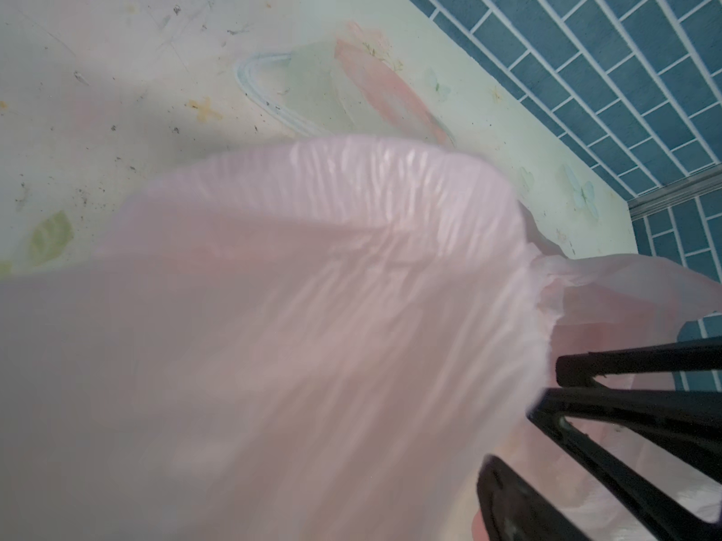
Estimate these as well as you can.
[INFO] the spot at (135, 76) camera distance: 0.21 meters
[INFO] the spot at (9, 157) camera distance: 0.16 meters
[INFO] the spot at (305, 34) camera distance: 0.32 meters
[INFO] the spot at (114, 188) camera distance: 0.18 meters
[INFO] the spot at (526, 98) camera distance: 0.59 meters
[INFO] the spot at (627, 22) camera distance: 0.49 meters
